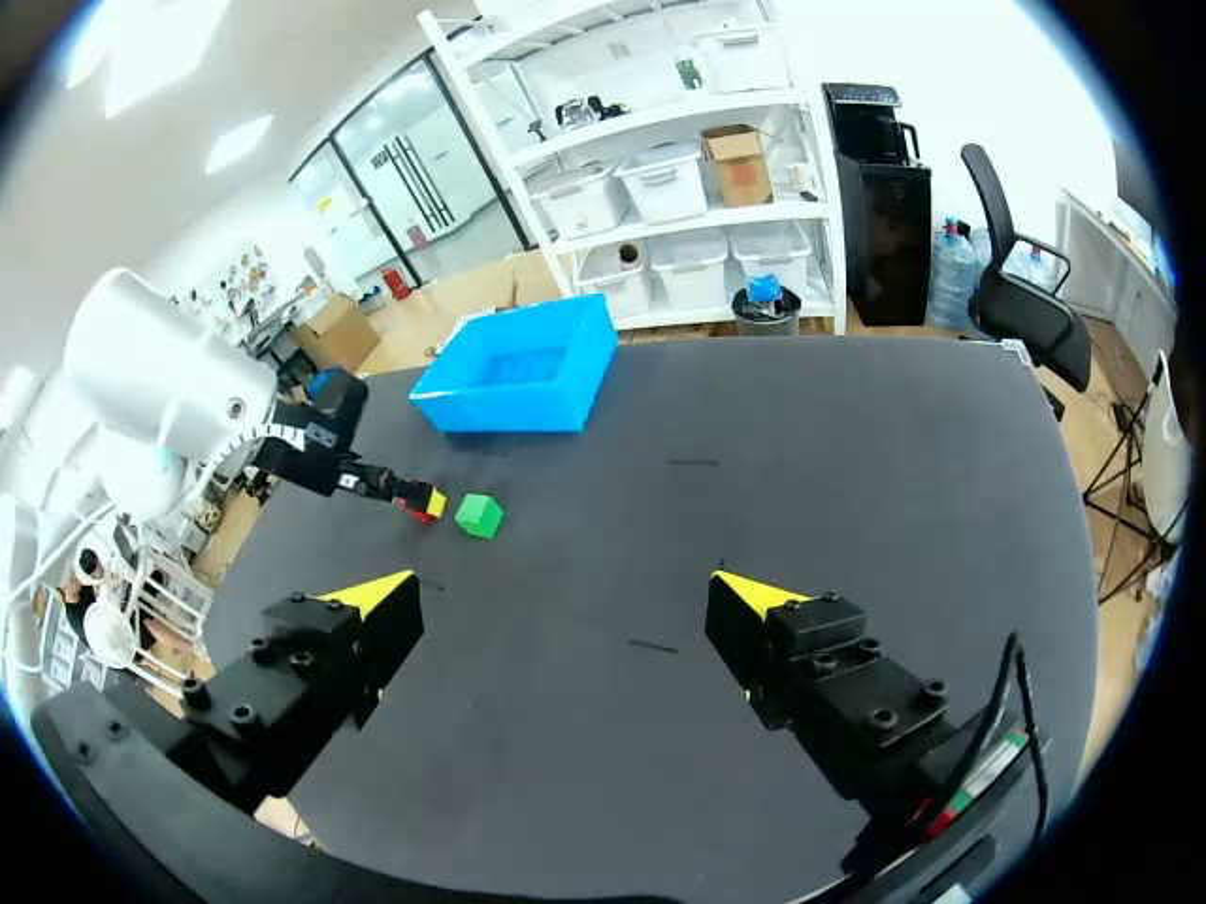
**Question:** Estimate depth: the blue plastic box. A rough figure will do.
**Answer:** I'd say 54 cm.

**Question:** Is the green cube's width under 8 cm?
**Answer:** Yes.

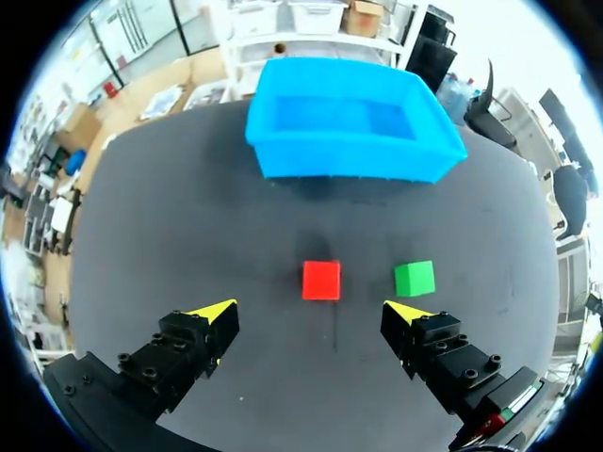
**Question:** Estimate depth: the red cube at pixel (320,279). A rough figure will do.
**Answer:** I'd say 16 cm.

**Question:** Is the red cube at pixel (320,279)'s width under 1 cm?
**Answer:** No.

